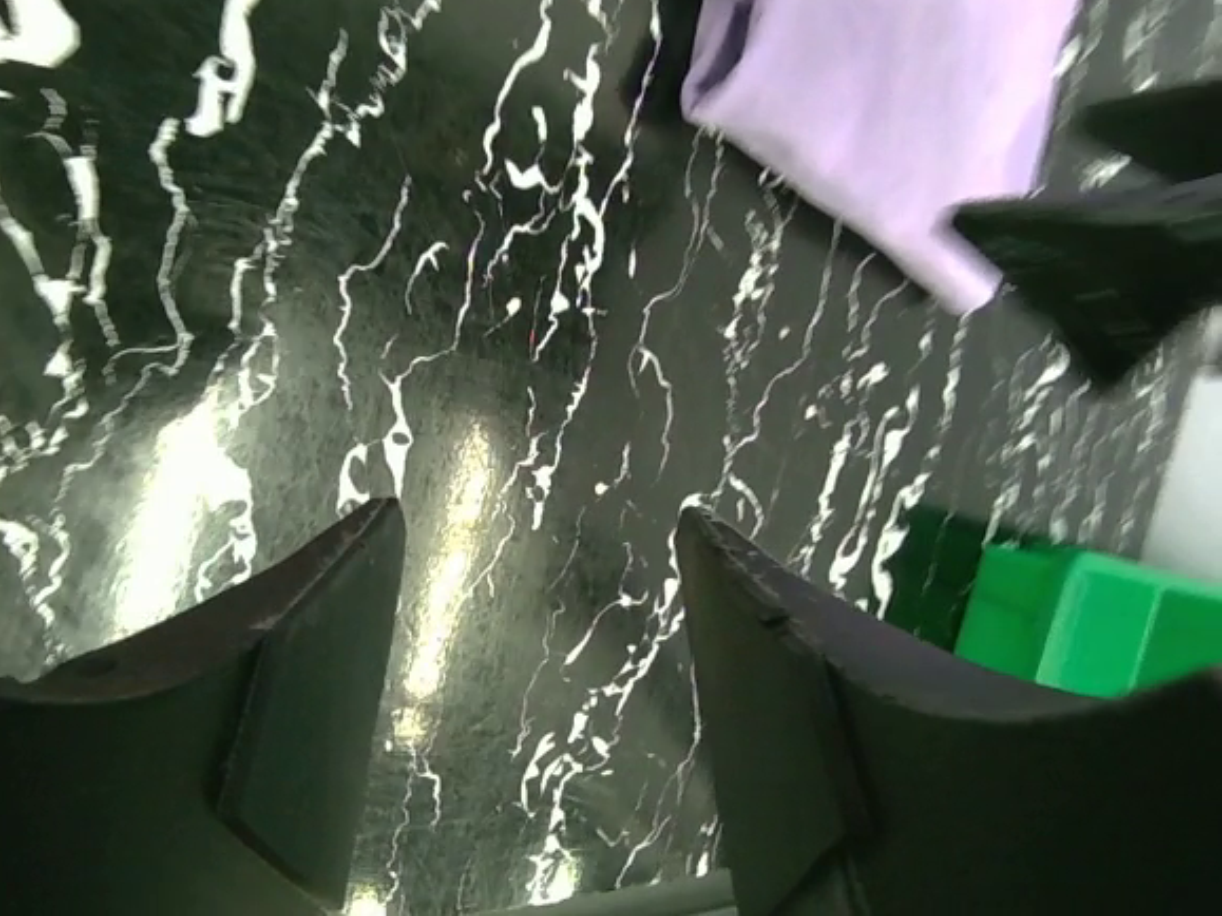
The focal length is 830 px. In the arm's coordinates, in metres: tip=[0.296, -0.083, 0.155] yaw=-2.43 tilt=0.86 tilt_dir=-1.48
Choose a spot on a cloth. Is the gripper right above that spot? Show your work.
Cloth: at (881, 41)
Where the gripper would land: (286, 397)
Gap right in the image ≈ 0.254 m
Gap up in the image ≈ 0.141 m
Image right, in the arm's axes = (cos(yaw), sin(yaw)) = (cos(-2.43), sin(-2.43)) = (-0.757, -0.653)
Image up, in the arm's axes = (-sin(yaw), cos(yaw)) = (0.653, -0.757)
Move = gap right × image right + gap up × image up = 0.254 × (-0.757, -0.653) + 0.141 × (0.653, -0.757) = (-0.100, -0.273) m
Target = tip + move = (0.296, -0.083) + (-0.100, -0.273) = (0.196, -0.356) m
Distance to move = √((-0.100)² + (-0.273)²) = 0.291 m
Lined up (within 0.02 m)? 0.291 ≥ 0.02, so no
